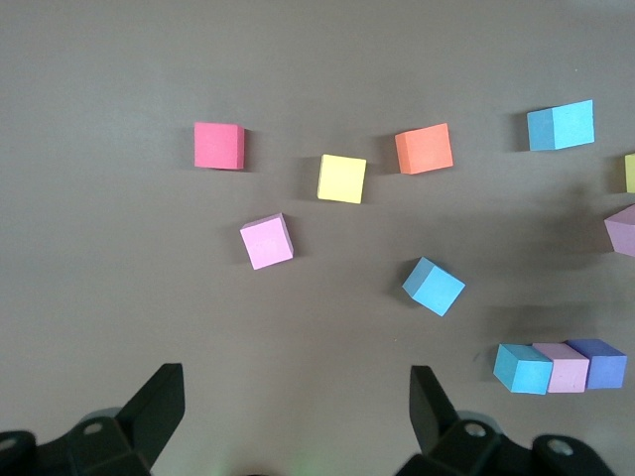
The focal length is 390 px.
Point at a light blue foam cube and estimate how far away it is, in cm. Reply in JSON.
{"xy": [521, 367], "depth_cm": 62.1}
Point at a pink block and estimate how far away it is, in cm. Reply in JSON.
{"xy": [219, 143], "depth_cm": 52.5}
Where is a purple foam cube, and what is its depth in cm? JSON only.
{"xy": [607, 367], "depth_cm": 62.5}
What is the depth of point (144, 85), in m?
0.560
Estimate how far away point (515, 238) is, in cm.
64.0
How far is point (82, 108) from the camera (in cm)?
56.1
